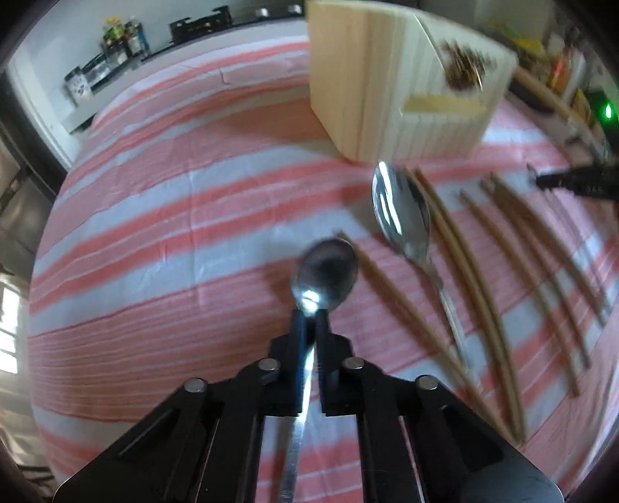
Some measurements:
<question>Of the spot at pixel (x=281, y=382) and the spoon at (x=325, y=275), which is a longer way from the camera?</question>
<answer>spoon at (x=325, y=275)</answer>
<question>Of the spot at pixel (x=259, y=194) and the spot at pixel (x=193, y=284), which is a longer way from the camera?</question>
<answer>spot at pixel (x=259, y=194)</answer>
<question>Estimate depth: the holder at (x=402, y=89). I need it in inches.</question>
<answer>4.4</answer>
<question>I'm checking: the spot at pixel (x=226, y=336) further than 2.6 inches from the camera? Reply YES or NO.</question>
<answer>YES</answer>
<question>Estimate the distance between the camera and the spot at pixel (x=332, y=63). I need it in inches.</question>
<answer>5.2</answer>
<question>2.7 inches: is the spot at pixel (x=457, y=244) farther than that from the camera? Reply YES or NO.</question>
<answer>YES</answer>
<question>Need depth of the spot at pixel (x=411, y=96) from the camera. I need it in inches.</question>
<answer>4.6</answer>
